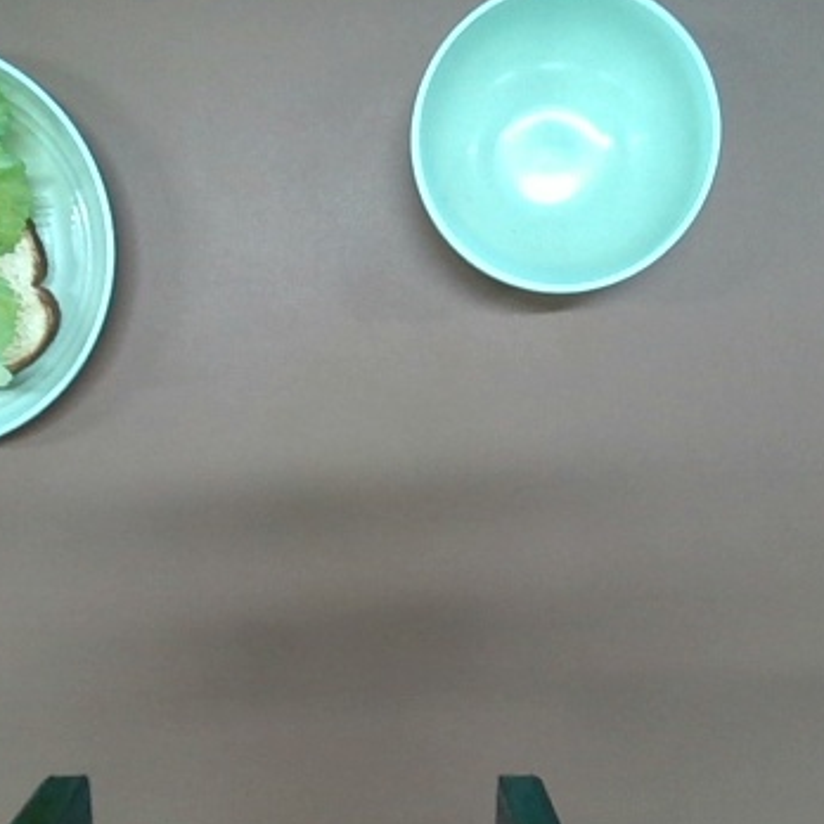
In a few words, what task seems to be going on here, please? Making a sandwich
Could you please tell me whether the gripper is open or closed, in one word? Open
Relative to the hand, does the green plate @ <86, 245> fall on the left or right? left
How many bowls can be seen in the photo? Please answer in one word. One
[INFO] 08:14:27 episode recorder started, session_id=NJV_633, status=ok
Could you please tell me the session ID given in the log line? NJV_633
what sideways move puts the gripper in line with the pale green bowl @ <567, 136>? right 11.4cm
